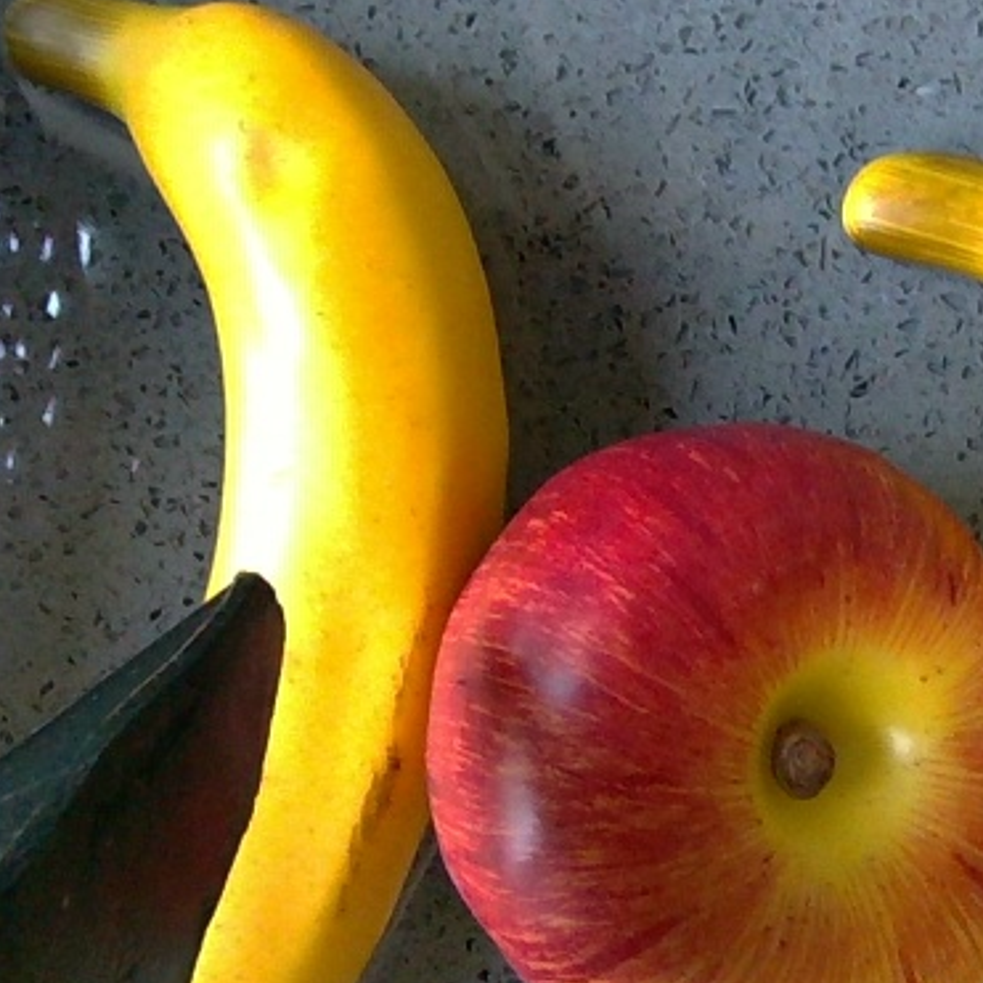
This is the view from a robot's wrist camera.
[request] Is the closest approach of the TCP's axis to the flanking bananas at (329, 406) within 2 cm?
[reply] nope
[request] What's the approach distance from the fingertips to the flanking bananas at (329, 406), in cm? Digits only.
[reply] 4.5
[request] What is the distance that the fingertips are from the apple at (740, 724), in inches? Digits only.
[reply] 0.5
